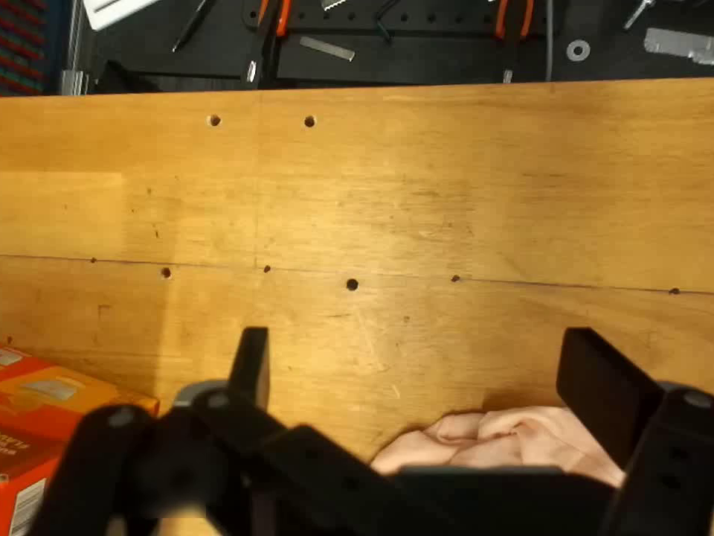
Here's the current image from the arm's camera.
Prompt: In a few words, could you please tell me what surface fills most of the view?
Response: A wooden tabletop

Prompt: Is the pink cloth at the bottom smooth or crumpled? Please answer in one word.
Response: Crumpled

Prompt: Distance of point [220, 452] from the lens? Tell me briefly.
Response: Approximately 10.4 cm.

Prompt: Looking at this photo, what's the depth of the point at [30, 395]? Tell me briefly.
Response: 39.2 cm from the camera.

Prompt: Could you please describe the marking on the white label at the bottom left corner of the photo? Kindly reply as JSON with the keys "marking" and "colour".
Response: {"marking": "barcode stripes", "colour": "black"}

